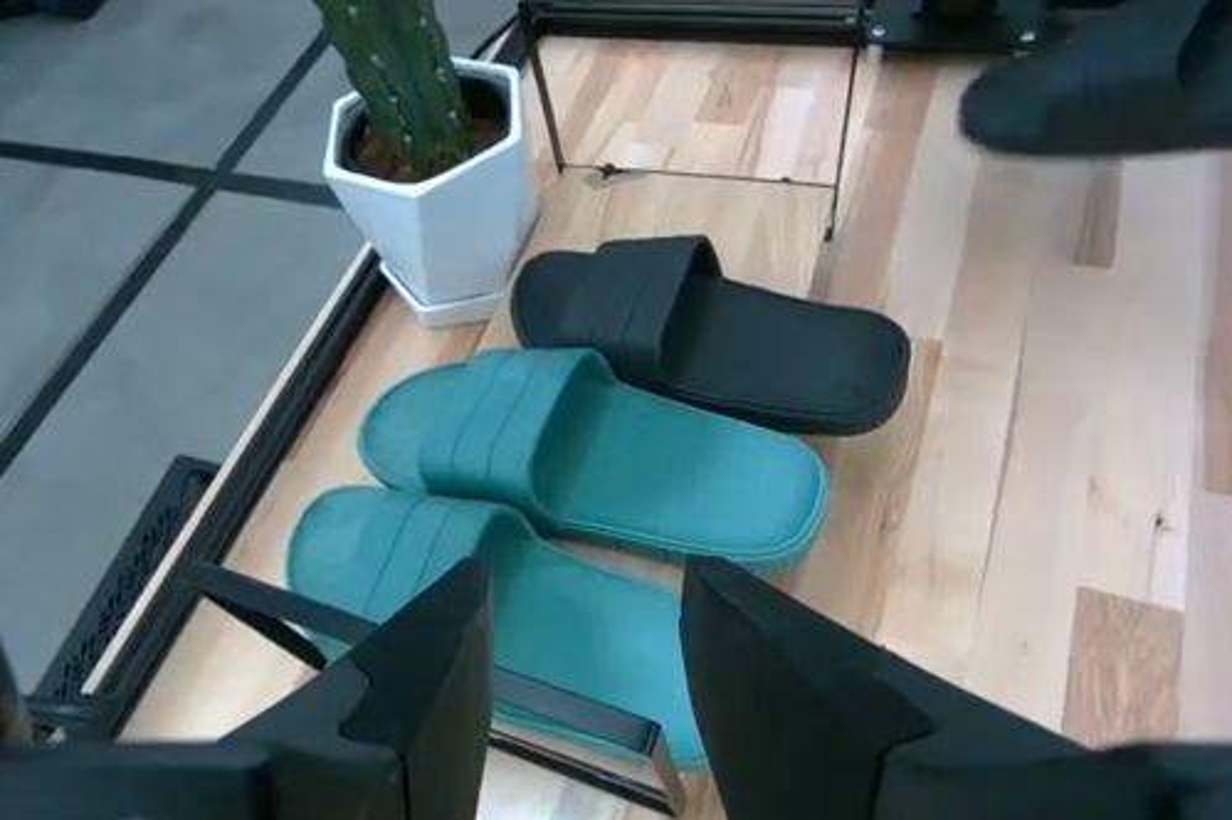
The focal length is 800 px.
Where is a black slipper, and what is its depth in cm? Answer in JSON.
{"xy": [791, 361], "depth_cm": 44.1}
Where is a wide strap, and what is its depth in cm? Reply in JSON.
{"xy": [625, 300], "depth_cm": 45.4}
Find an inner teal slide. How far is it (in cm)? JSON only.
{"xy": [517, 428], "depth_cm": 43.8}
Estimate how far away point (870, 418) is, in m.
0.41
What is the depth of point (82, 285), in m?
2.05
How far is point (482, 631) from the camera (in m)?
0.09
